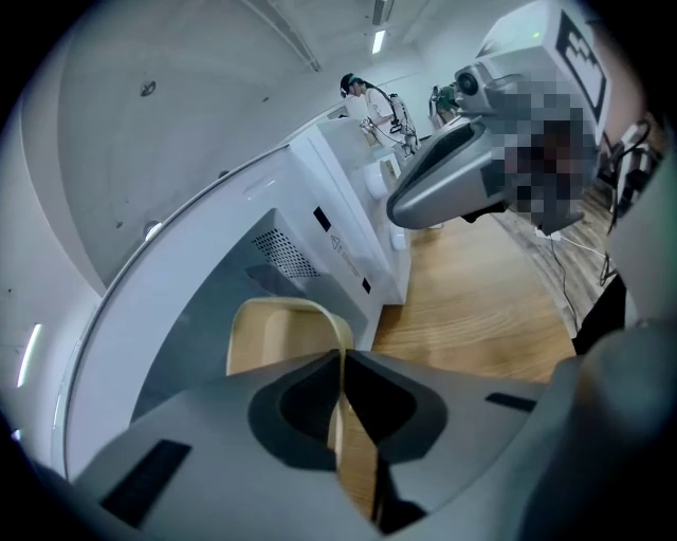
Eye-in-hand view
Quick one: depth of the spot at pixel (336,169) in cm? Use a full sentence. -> Relative to the camera, the spot at pixel (336,169) sits at a depth of 11 cm.
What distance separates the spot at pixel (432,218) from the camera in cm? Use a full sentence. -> The z-distance from the camera to the spot at pixel (432,218) is 10 cm.
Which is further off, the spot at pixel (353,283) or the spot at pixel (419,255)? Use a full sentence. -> Of the spot at pixel (353,283) and the spot at pixel (419,255), the camera is farther from the spot at pixel (419,255).
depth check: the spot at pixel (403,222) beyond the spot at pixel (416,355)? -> Nope
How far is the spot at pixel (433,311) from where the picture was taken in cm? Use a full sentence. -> The spot at pixel (433,311) is at a depth of 23 cm.
